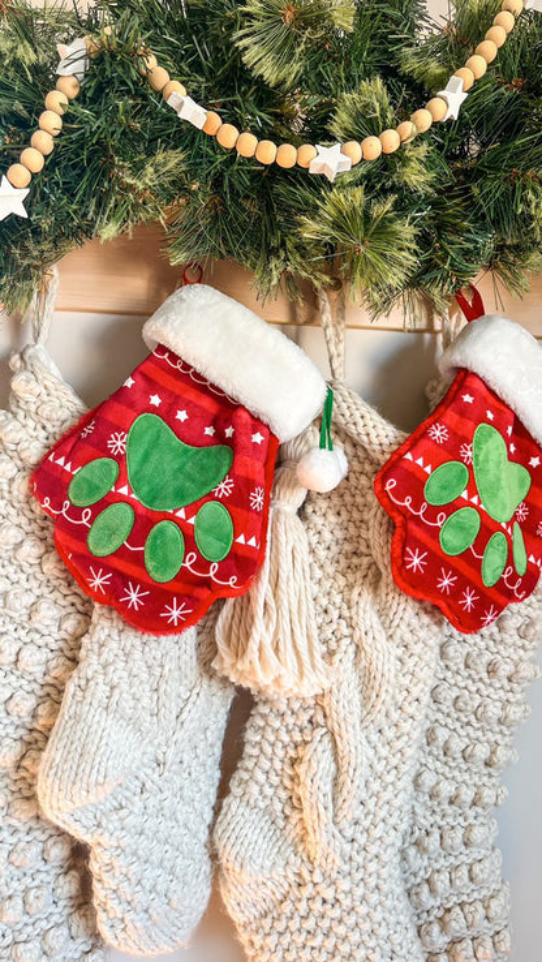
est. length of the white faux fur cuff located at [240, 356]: 6.0 inches
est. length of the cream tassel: 7.5 inches
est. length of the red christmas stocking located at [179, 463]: 10.1 inches
